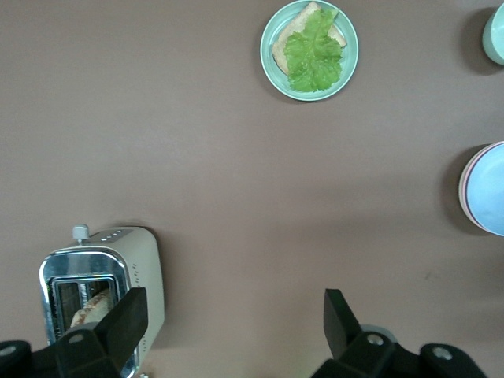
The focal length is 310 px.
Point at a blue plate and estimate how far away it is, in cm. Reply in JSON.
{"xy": [485, 181], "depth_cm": 64.5}
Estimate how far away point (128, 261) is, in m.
0.53
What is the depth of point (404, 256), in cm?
68.2
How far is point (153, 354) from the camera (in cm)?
70.6
